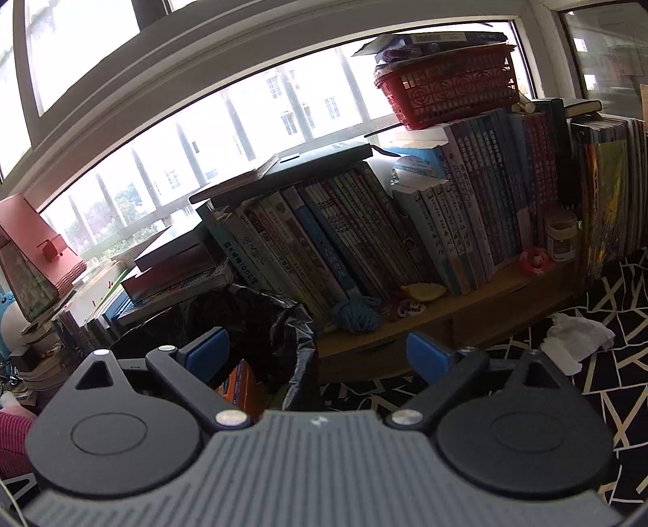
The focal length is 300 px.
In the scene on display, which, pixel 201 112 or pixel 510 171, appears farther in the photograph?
pixel 201 112

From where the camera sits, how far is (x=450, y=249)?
1.168ft

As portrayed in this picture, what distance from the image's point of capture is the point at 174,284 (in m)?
0.38

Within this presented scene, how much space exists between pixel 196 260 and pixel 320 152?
0.22 m

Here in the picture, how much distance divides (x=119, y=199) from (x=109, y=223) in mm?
70

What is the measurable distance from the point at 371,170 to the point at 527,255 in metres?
0.26

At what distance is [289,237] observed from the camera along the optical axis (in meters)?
0.39

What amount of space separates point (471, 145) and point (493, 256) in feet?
0.53

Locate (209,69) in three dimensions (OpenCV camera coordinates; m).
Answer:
(-0.176, -0.299, 0.383)

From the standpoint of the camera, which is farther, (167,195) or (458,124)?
(167,195)

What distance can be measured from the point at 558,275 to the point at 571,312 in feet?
0.21

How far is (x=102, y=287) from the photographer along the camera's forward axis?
0.45 metres

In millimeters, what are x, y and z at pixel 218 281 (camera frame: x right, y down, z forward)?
(-124, 25, 352)

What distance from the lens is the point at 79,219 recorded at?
55.6cm

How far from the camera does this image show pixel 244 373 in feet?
0.81

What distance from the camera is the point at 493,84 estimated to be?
304 mm

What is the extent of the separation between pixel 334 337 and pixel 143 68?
0.51 m

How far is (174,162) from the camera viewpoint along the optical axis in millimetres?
531

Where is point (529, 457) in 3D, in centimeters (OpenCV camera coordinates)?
(4.0, 3.8, 3.8)

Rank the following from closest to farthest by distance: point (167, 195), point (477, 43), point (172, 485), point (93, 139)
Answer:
1. point (172, 485)
2. point (477, 43)
3. point (93, 139)
4. point (167, 195)

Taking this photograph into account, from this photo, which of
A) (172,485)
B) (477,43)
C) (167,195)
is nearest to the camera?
(172,485)

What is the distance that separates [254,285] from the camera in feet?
1.26

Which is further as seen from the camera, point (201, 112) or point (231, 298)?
point (201, 112)
